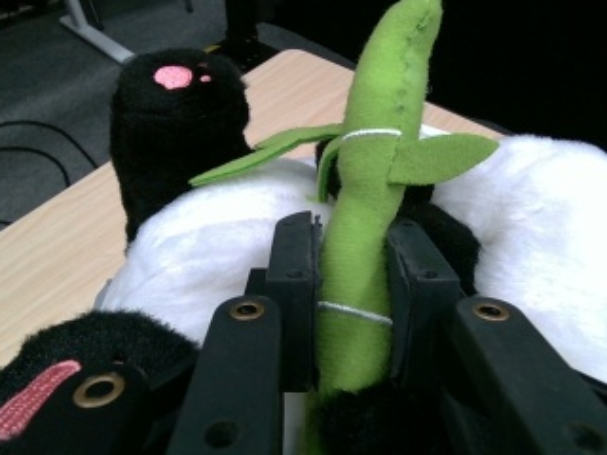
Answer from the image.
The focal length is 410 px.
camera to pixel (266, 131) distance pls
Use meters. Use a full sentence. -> In this image, the depth of pixel (266, 131) is roughly 0.476 meters.
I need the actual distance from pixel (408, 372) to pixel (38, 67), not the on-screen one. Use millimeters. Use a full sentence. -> In the real scene, pixel (408, 372) and pixel (38, 67) are separated by 2043 millimeters, point to point.
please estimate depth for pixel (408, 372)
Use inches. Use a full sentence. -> The z-distance from the camera to pixel (408, 372) is 3.1 inches.
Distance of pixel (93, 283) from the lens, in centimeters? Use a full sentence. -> The depth of pixel (93, 283) is 34.8 centimeters.
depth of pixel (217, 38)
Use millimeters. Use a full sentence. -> The camera is separated from pixel (217, 38) by 1844 millimeters.
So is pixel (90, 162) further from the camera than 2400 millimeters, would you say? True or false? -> False.
